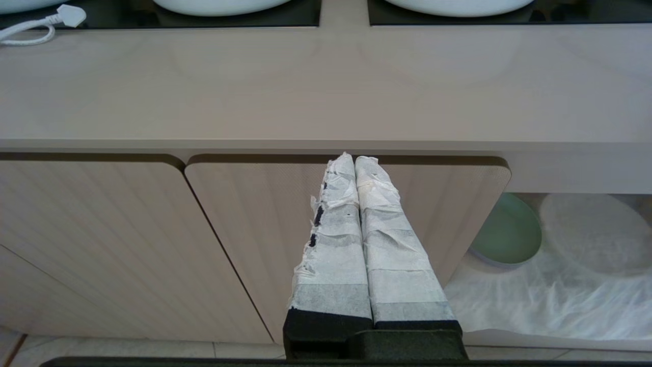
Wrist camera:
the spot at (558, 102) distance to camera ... 40.3 centimeters
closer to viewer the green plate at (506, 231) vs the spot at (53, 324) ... the green plate at (506, 231)
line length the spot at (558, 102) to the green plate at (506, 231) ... 45.0 centimeters
